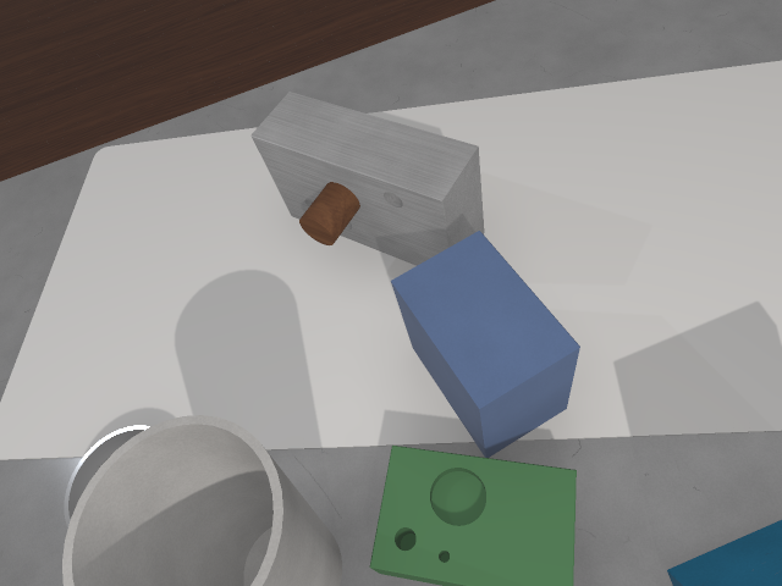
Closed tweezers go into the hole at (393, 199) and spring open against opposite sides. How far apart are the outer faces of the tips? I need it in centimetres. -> roughly 1.1 centimeters
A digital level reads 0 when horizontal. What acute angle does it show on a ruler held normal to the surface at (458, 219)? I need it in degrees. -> roughly 0 degrees
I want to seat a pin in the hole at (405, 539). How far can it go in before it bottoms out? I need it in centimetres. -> roughly 1.5 centimeters
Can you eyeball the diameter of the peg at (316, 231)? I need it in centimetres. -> roughly 2.2 centimeters
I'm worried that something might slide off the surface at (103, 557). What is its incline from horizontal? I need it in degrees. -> roughly 85 degrees
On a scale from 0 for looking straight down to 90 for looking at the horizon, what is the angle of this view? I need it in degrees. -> roughly 33 degrees
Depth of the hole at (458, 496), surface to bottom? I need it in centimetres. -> roughly 0.6 centimeters
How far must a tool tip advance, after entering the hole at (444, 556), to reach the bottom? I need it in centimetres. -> roughly 0.8 centimeters
